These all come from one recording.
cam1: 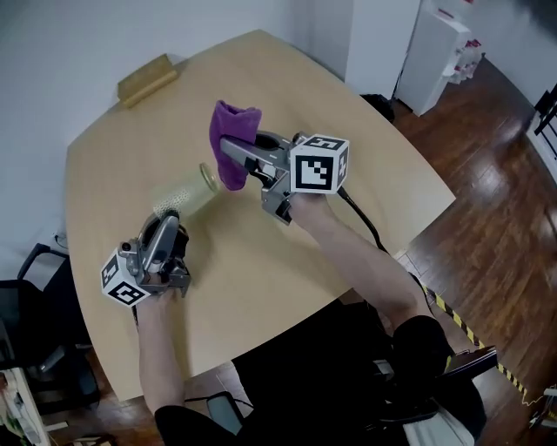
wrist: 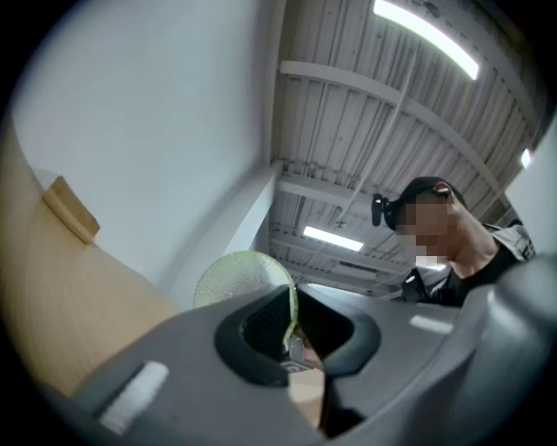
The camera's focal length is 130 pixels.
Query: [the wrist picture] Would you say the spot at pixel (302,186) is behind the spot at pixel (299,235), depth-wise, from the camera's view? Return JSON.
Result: {"value": false}
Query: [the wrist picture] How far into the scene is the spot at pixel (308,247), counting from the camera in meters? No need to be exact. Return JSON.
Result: {"value_m": 3.3}
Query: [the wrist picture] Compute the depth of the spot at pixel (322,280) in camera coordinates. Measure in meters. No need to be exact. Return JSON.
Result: {"value_m": 4.0}
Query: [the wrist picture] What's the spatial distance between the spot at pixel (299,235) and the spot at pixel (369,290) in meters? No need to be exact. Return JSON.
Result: {"value_m": 3.2}
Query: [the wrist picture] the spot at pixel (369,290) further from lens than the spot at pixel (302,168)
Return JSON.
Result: {"value": true}
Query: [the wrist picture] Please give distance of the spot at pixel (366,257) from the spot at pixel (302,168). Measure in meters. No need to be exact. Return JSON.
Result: {"value_m": 2.9}
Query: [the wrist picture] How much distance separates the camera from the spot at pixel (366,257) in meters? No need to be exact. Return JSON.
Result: {"value_m": 3.2}
